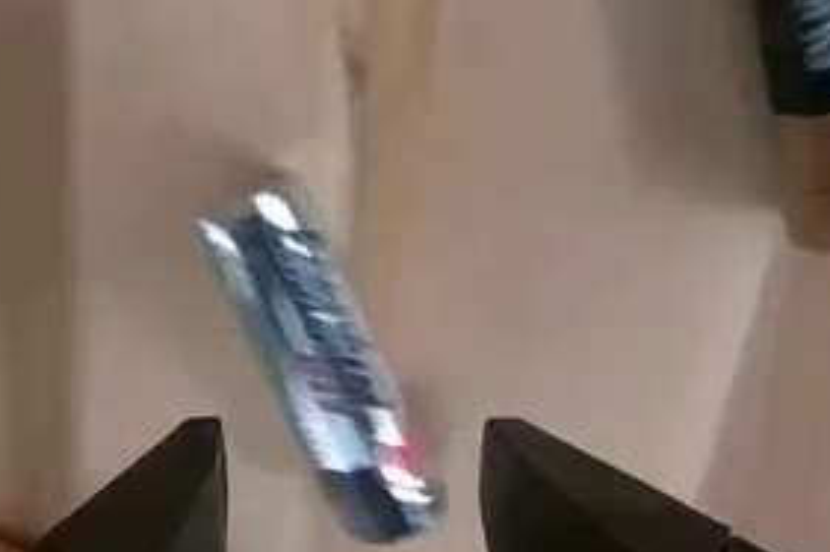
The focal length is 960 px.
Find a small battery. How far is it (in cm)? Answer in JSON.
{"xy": [320, 370], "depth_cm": 12.4}
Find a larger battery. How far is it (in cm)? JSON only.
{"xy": [828, 4], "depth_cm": 9.7}
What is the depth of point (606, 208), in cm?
11.5
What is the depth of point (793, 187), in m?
0.109
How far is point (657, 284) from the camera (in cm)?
11.8
